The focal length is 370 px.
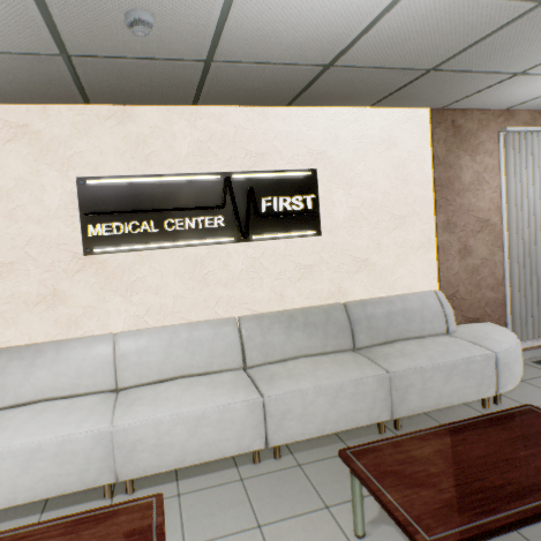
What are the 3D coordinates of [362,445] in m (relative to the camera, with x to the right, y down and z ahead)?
(0.59, 1.13, 2.53)

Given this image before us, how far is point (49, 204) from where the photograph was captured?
3.30 m

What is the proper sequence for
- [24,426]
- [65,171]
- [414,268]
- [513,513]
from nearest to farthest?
[513,513], [24,426], [65,171], [414,268]

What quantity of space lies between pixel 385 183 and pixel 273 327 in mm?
2150

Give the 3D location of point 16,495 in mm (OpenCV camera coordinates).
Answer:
(-1828, 1604, 2627)

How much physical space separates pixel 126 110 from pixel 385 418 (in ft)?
12.6

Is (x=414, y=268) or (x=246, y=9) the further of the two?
(x=414, y=268)

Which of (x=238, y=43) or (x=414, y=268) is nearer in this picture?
(x=238, y=43)

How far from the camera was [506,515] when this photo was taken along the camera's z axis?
76.0 inches

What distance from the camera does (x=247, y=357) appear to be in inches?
147

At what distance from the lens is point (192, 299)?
3808 mm

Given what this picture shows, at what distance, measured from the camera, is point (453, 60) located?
314 cm

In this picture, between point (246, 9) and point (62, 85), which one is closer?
point (246, 9)

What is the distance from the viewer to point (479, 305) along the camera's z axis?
4985 mm

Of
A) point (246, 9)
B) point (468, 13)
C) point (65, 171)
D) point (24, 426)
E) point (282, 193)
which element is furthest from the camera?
point (282, 193)

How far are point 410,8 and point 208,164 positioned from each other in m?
2.18

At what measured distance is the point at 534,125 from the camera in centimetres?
504

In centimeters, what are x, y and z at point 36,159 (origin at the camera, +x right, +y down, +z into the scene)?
(-218, -104, 323)

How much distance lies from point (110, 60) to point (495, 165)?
4694 mm

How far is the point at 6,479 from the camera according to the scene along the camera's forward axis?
259 centimetres

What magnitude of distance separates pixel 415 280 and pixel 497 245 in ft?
4.30

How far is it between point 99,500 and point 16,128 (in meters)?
3.24

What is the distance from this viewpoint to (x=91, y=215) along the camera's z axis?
10.9 ft
